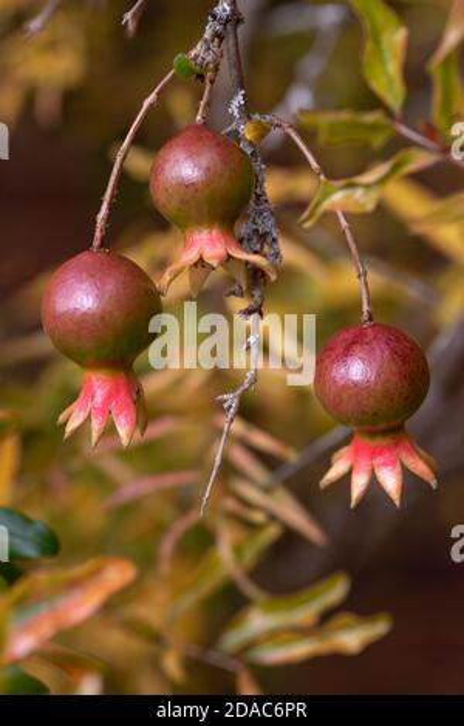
> How long do you think the red pomegranate at [102, 336] is? Roughly is fine.
~0.06 m
> depth of the fruit stem at [339, 214]
Roughly is fine.
~0.60 m
> The length of the fruit stem at [339, 214] is what? Roughly is fine.
~0.07 m
> From the camera, how far is the brown dry twig at [121, 160]? Roughly is fine.
~0.56 m
